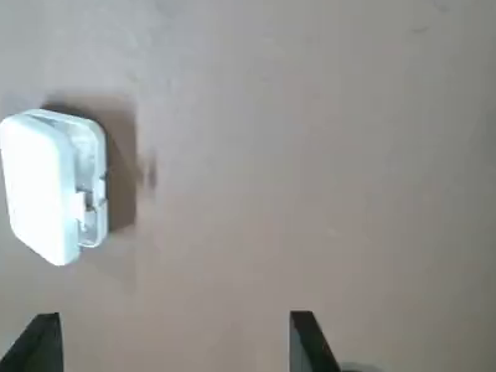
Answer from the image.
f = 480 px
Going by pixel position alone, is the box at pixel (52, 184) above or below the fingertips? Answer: above
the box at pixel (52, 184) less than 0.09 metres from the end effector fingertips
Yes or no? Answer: no
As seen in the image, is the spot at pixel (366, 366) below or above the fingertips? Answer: below
